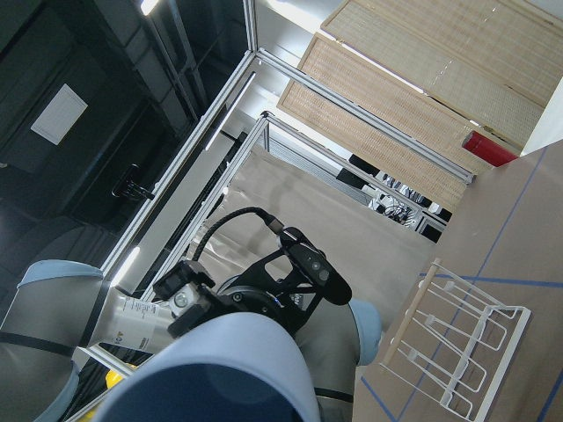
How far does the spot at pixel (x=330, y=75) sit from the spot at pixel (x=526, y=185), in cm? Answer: approximately 111.8 cm
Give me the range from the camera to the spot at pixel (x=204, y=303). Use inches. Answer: approximately 9.9 in
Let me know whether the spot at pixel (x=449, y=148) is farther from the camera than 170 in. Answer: no
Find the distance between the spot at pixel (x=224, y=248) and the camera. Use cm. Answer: approximately 190.7 cm
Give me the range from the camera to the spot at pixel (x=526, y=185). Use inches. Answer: approximately 40.9 in
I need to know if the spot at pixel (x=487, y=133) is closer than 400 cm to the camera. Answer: yes
